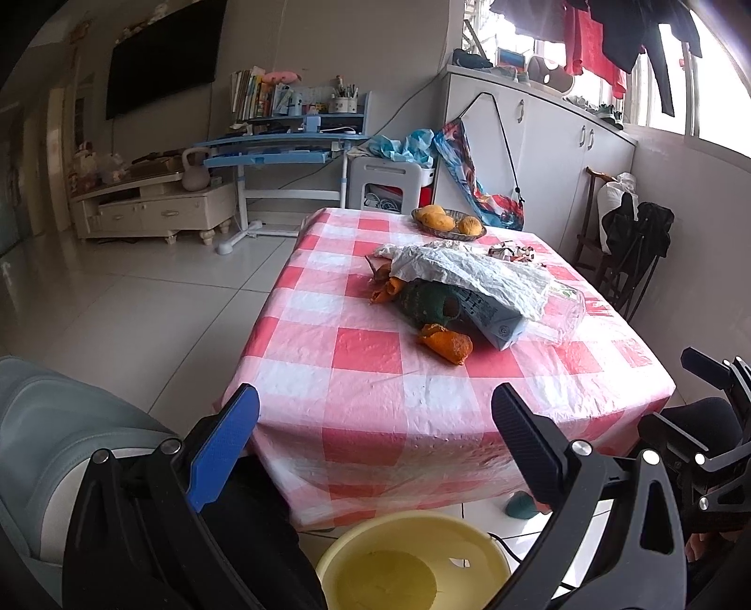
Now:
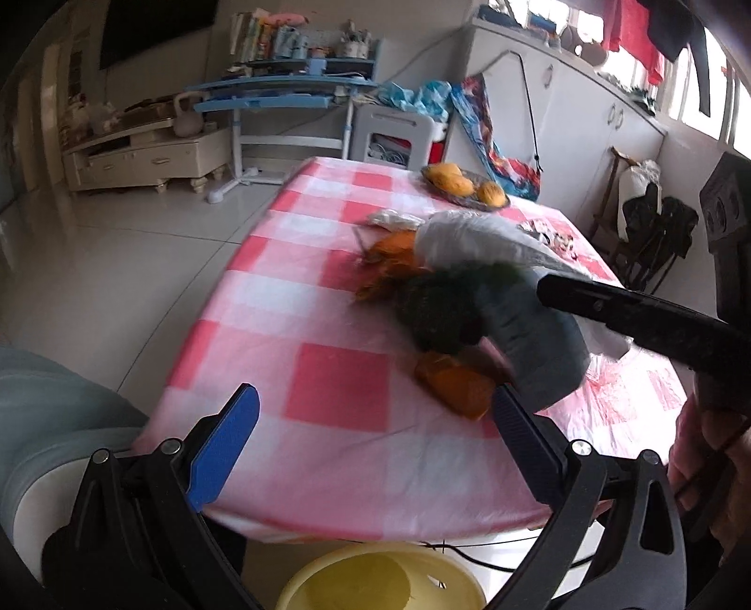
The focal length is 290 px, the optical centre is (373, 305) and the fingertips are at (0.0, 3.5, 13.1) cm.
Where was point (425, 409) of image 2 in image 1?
[425, 361]
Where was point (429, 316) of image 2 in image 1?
[422, 304]
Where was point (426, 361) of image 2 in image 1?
[423, 331]
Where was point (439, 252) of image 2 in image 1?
[425, 268]
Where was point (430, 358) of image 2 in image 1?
[425, 328]
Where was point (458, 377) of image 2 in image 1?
[445, 337]
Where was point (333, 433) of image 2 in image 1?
[364, 376]
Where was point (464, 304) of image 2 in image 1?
[442, 292]
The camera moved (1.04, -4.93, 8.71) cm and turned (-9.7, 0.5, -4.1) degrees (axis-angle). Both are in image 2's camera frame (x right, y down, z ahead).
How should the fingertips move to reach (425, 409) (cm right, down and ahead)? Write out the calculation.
Match in image 1: (425, 361)
Lens distortion: small
With the camera's turn undone = (425, 361) rotated by (9.7, -0.5, 4.1) degrees = (419, 315)
Shift in y = 315 − 409 = -94 px
Pixels from centre = 315 − 305 = 10 px
Depth = (focal length × move down − pixels from centre × move ahead) / shift = (290 × (-4.93) − 10 × 8.71) / (-94) = (-1429.7 − 87.1) / (-94) = -1516.8 / (-94) = 16.1 cm
Right of the camera ≈ 3.1 cm
Down from the camera ≈ 6.2 cm
Offset = (right, down, depth) − fingertips = (3.1, 6.2, 16.1) − (0.0, 3.5, 13.1) = (3.1, 2.7, 3.0) cm
Would closing now pinch that exact spot? no
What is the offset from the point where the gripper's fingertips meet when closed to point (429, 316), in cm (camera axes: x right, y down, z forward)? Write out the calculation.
Match in image 1: (422, 304)
Lens distortion: small
With the camera's turn undone = (422, 304) rotated by (9.7, -0.5, 4.1) degrees = (422, 258)
Shift in y = 258 − 316 = -58 px
Pixels from centre = 258 − 305 = -47 px
Depth = (focal length × move down − pixels from centre × move ahead) / shift = (290 × (-4.93) − (-47) × 8.71) / (-58) = (-1429.7 − (-409.37)) / (-58) = -1020.33 / (-58) = 17.6 cm
Right of the camera = (x − centre x) × depth / focal length = (429 − 373) × 17.6 / 290 = 3.4 cm
Down from the camera = (y − centre y) × depth / focal length = (316 − 305) × 17.6 / 290 = 0.7 cm
Offset = (right, down, depth) − fingertips = (3.4, 0.7, 17.6) − (0.0, 3.5, 13.1) = (3.4, -2.8, 4.5) cm
Would closing now pinch that exact spot? no
